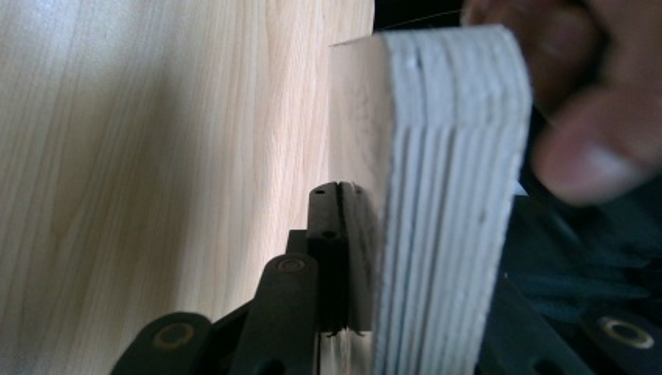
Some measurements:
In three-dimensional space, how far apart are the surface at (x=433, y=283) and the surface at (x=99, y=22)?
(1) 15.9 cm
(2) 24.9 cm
(1)

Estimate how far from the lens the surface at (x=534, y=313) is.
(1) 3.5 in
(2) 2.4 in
(2)

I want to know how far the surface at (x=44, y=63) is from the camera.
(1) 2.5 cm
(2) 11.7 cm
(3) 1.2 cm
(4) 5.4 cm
(2)

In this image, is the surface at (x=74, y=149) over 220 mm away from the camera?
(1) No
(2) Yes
(1)

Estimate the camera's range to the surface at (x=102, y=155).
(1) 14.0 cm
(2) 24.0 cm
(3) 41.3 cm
(1)

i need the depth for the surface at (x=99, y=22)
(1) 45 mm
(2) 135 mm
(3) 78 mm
(2)

